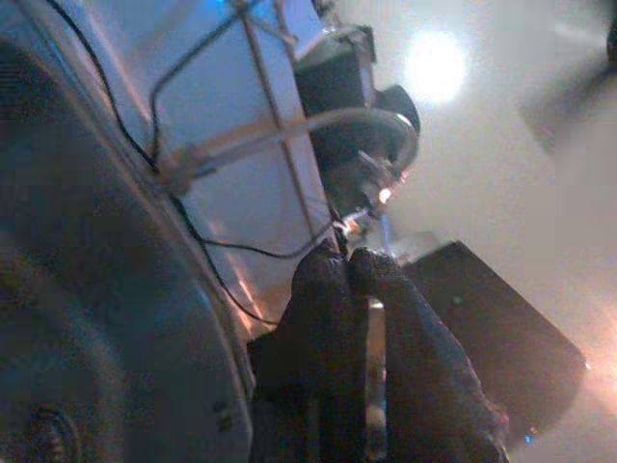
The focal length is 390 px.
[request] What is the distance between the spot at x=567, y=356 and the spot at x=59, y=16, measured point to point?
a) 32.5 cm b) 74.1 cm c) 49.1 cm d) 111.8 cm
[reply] b)
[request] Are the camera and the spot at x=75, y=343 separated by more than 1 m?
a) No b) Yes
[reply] a)
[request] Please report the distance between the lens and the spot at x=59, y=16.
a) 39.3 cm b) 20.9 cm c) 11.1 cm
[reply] a)
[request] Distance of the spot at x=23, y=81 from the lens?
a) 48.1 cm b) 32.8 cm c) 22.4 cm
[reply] b)
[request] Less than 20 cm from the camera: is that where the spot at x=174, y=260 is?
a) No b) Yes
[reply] a)
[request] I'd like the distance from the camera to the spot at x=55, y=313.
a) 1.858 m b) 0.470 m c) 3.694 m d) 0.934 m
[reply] b)
